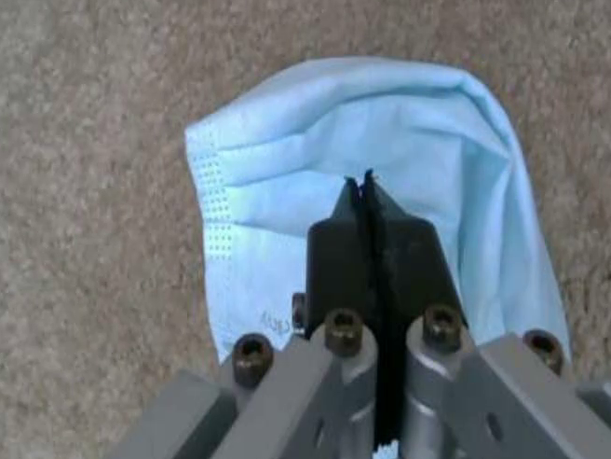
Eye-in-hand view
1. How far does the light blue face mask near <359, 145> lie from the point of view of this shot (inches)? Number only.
5.3
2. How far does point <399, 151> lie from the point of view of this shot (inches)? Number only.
5.2
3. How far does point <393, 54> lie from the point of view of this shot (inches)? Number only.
5.7
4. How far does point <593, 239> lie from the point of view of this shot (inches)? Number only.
5.6
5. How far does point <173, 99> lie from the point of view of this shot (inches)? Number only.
6.2
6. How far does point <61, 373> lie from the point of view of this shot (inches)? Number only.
7.0
